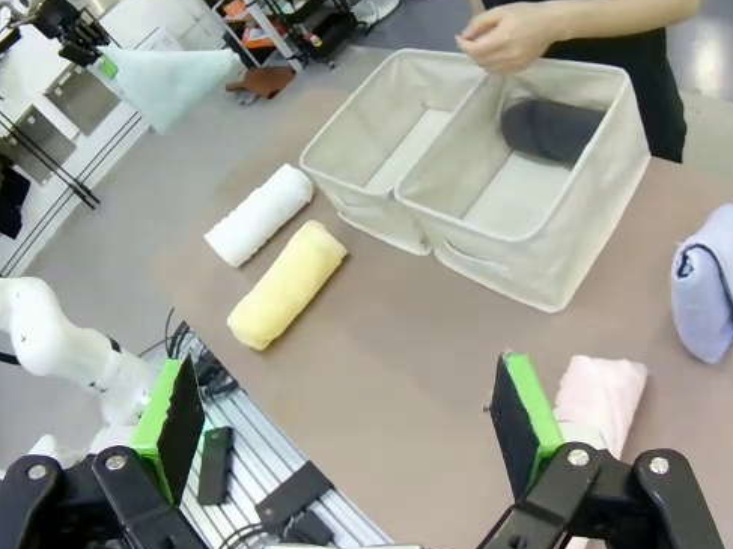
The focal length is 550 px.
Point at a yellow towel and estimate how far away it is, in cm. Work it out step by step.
Position in the image: (312, 256)
Opposite edges: (241, 342), (329, 235)
Size in pixels = sqrt((329 - 241)^2 + (342 - 235)^2) = 139 px
Actual size: about 21.0 cm
Depth = focal length * actual size / size in pixels = 550 * 21.0 / 139 = 83.1 cm
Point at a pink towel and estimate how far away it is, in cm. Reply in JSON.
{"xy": [599, 391], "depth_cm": 46.9}
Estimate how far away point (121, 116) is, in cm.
408.1
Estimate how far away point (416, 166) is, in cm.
70.2
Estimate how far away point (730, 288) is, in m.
0.404
